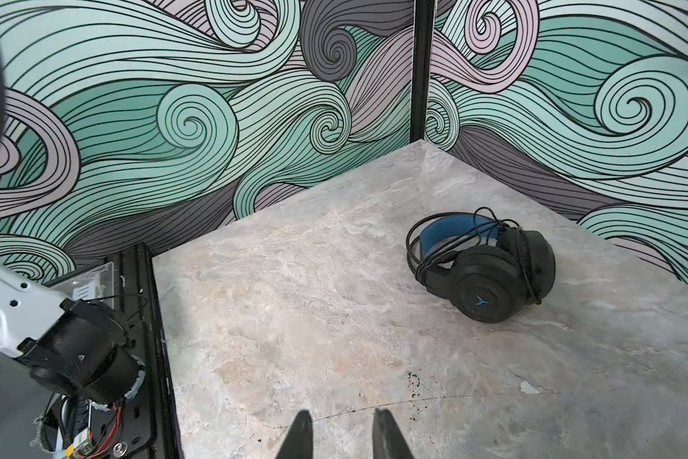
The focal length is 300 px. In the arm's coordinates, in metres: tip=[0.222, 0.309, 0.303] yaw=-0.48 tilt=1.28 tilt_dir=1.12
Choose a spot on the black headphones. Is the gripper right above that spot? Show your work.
Black headphones: at (498, 277)
Where the gripper would land: below the image
Gap right in the image ≈ 0.183 m
Gap up in the image ≈ 0.223 m
Image right, in the arm's axes = (cos(yaw), sin(yaw)) = (cos(-0.48), sin(-0.48)) = (0.887, -0.462)
Image up, in the arm's axes = (-sin(yaw), cos(yaw)) = (0.462, 0.887)
Move = gap right × image right + gap up × image up = 0.183 × (0.887, -0.462) + 0.223 × (0.462, 0.887) = (0.265, 0.113) m
Target = tip + move = (0.222, 0.309) + (0.265, 0.113) = (0.487, 0.422) m
Length of the move = √(0.265² + 0.113²) = 0.288 m
Lined up (within 0.02 m)? 0.288 ≥ 0.02, so no
